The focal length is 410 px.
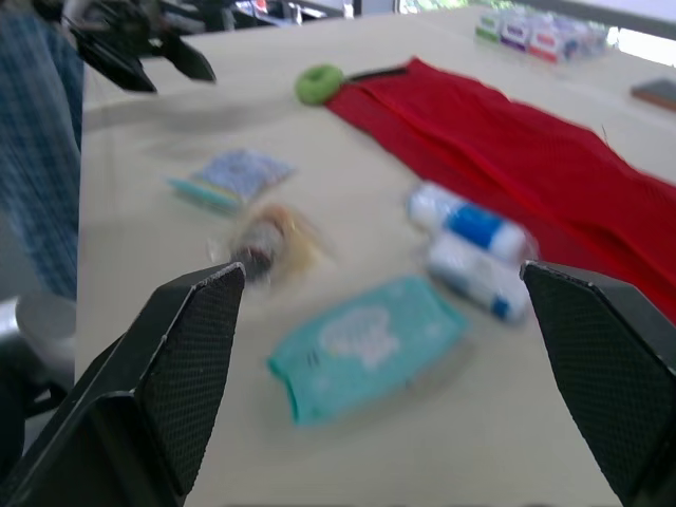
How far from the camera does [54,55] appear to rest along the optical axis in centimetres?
72.4

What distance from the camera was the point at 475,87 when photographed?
483mm

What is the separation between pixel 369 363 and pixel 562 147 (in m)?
0.307

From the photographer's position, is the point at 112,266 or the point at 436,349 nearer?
the point at 436,349

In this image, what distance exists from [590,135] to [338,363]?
0.358m

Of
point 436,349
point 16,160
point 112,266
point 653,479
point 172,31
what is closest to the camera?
point 653,479

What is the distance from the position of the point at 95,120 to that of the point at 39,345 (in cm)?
25.4

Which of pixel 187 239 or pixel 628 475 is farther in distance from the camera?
pixel 187 239

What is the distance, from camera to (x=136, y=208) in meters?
0.338

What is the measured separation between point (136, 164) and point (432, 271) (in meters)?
0.298

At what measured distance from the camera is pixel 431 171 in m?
0.364

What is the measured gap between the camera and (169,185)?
0.362 m

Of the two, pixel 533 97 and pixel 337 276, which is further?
pixel 533 97

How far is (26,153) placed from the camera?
738mm

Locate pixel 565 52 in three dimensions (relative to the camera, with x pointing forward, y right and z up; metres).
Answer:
(0.572, 0.314, 0.285)

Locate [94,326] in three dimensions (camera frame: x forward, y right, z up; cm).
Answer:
(24.7, -15.0, -4.4)

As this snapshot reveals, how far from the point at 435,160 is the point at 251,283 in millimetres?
206

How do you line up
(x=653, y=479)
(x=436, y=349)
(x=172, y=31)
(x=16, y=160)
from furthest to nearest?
(x=16, y=160)
(x=172, y=31)
(x=436, y=349)
(x=653, y=479)

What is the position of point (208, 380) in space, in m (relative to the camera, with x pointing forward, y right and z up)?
(0.077, -0.025, -0.024)

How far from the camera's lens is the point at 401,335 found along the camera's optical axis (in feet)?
0.683

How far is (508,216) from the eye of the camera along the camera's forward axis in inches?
12.04

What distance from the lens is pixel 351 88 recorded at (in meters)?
0.487

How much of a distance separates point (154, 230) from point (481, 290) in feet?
0.789
